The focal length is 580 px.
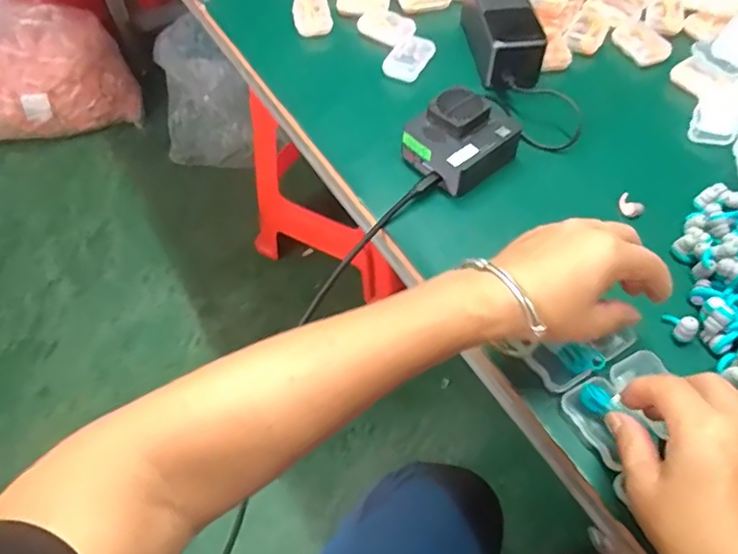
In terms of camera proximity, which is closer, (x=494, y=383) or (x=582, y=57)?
(x=494, y=383)

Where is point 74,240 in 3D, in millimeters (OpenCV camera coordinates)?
(-699, -87, 1381)

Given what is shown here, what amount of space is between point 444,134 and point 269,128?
67.5 cm

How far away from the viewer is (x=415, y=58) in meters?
0.579

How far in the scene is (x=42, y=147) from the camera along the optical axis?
5.249ft

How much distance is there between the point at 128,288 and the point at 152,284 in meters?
0.057

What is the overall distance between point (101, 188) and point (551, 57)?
1.230 meters

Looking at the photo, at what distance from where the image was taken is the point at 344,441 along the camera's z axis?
3.573 feet

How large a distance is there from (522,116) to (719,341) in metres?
0.265

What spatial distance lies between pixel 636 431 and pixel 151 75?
5.279 ft

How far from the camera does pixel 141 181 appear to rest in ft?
5.053

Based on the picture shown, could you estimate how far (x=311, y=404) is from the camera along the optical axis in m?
0.278

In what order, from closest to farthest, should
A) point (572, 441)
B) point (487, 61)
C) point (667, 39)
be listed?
1. point (572, 441)
2. point (487, 61)
3. point (667, 39)

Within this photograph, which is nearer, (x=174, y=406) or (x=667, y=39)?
(x=174, y=406)

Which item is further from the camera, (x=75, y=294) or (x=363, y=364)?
(x=75, y=294)

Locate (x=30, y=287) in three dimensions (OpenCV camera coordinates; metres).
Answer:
(-0.788, 0.025, 1.355)

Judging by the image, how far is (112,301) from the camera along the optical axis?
137.7cm

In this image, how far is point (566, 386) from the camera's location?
1.242 ft

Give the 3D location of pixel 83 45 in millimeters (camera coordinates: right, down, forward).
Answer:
(-730, -592, 1488)

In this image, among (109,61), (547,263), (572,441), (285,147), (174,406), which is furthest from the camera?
(109,61)

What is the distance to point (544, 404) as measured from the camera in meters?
0.385

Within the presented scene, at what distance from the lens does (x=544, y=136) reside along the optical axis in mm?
524

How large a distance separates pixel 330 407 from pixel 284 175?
3.669 ft
